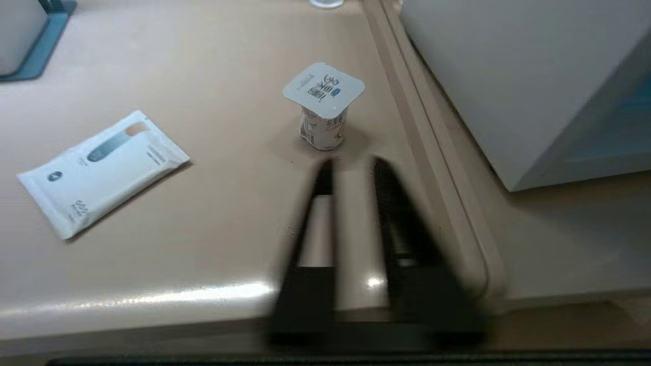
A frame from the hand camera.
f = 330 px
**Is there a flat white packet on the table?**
Yes, a flat white packet is lying on the table.

**What distance separates the spot at (324, 106) from the camera?**
30.1 centimeters

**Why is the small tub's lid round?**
It isn't; the lid is squarish.

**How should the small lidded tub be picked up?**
Grip it gently around its sides so that it isn't crushed and the lid stays sealed.

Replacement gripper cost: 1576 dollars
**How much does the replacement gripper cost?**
The replacement gripper costs 1576 dollars.

